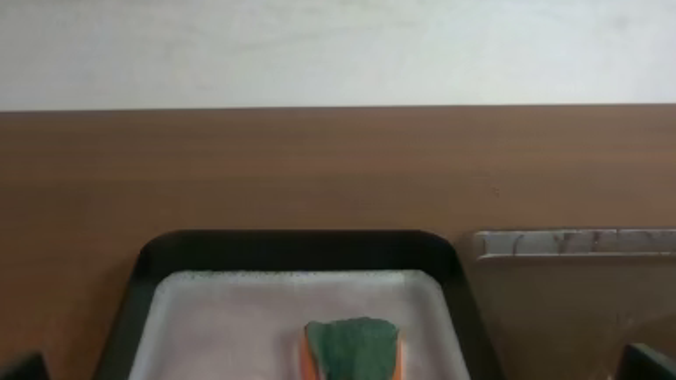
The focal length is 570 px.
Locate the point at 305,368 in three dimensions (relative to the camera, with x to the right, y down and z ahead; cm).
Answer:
(-1.6, 9.0, 28.9)

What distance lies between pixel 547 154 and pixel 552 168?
2.9 centimetres

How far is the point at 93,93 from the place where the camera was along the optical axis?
0.594 m

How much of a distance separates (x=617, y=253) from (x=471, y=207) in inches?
4.41

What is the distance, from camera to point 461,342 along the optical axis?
315 mm

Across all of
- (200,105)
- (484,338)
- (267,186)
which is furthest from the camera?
(200,105)

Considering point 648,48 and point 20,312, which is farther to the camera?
point 648,48

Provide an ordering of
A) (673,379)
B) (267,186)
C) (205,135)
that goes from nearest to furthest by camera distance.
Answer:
(673,379) → (267,186) → (205,135)

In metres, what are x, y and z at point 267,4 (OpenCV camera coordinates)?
(-0.072, -0.188, 0.571)

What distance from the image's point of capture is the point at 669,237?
42.5 cm

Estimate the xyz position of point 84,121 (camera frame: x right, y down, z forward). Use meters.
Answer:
(-0.257, -0.069, 0.575)

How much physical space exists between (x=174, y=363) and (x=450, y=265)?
0.170 meters

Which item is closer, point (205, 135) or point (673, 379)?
point (673, 379)

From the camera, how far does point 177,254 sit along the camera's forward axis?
353mm

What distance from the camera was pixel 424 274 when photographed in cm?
36.3

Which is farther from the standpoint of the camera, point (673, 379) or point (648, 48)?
point (648, 48)

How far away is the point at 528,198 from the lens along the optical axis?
1.585ft

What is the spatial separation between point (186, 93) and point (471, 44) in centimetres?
31.5

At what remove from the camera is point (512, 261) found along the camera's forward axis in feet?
1.327

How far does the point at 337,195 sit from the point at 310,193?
2.2 centimetres

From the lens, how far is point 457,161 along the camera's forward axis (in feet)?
1.756

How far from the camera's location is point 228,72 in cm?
60.1

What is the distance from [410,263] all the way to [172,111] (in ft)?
1.163
